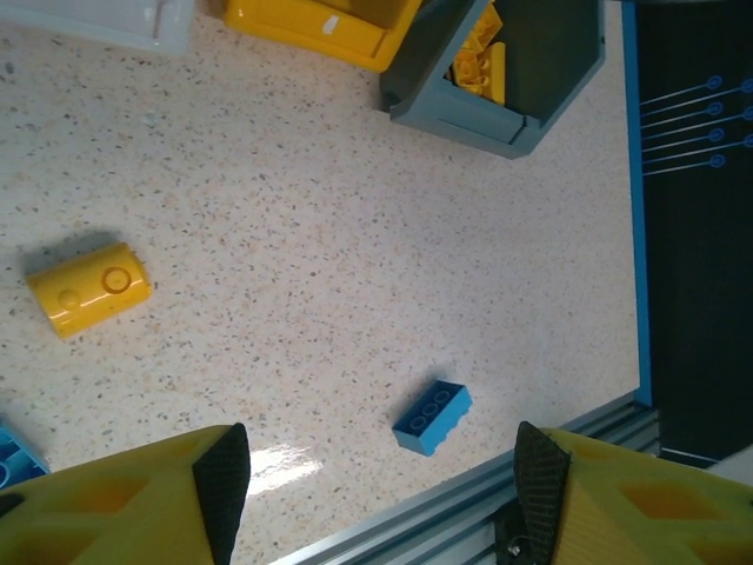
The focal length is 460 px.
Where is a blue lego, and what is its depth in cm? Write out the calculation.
Pixel: (425, 426)
Edges: (406, 447), (458, 385)
Size in the image = √((458 - 406)² + (447 - 385)²) = 81 px
Physical size ≈ 6.9 cm
Distance from the camera = focal length × physical size / size in the image = 460 × 6.9 / 81 = 39.2 cm
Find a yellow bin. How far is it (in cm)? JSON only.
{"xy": [359, 32], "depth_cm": 30.4}
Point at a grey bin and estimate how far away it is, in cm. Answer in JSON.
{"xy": [553, 38], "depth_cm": 38.9}
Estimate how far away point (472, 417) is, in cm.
42.9
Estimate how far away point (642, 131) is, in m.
0.71
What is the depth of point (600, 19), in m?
0.36
